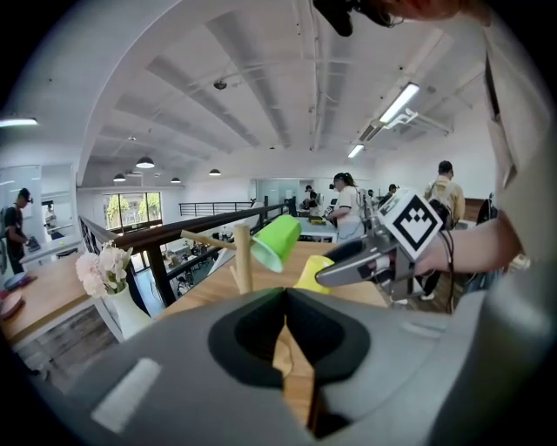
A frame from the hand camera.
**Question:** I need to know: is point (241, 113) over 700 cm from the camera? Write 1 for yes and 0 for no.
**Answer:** 0

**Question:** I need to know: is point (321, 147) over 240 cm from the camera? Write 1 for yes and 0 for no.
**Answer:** 1

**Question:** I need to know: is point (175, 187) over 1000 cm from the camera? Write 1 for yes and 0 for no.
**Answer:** 0

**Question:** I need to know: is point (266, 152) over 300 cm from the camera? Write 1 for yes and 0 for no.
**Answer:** 1

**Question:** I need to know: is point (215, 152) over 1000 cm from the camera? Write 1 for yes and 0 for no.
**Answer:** 0

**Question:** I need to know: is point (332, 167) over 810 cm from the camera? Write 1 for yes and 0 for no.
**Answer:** 0

